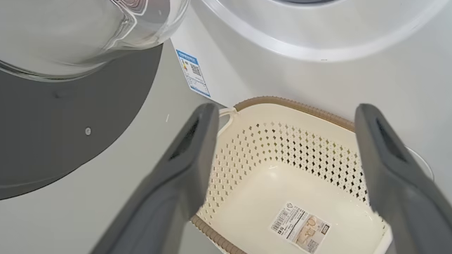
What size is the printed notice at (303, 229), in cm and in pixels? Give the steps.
Real size ≈ 8.2 cm
Opposite edges: (278, 214), (322, 240)
Size in pixels = √((322 - 278)² + (240 - 214)²) = 51 px
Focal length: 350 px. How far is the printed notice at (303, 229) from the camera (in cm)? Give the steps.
Depth = focal length · real size / size in pixels = 350 · 8.2 / 51 = 56.3 cm
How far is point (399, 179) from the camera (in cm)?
7.8
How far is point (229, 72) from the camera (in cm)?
65.9
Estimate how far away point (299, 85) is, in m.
0.550
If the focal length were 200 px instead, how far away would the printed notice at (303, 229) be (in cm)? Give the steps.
Depth = focal length · real size / size in pixels = 200 · 8.2 / 51 = 32.2 cm
